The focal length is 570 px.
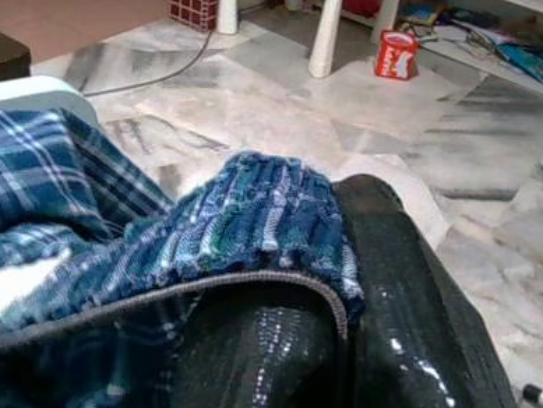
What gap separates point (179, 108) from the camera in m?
1.540

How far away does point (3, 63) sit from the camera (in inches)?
34.21

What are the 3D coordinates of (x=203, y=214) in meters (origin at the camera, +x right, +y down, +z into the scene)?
(-0.009, 0.001, 0.072)

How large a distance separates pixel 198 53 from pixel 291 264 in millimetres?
1805

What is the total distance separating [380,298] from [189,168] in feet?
4.299

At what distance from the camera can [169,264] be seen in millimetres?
68

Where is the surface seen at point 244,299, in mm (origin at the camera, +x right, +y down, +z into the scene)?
(-3, 10, 62)

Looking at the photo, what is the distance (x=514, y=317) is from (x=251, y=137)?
0.758m

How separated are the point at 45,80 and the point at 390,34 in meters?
1.520

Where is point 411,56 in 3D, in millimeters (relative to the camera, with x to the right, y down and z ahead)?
(445, -469, 1774)

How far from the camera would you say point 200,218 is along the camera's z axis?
0.071 metres

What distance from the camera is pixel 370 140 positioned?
1.536 meters

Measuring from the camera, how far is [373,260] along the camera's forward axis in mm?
67

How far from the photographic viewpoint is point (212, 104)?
5.181 feet

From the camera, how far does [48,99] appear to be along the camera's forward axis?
42.3 cm

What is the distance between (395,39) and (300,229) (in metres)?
1.816

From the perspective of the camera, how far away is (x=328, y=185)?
0.262 feet
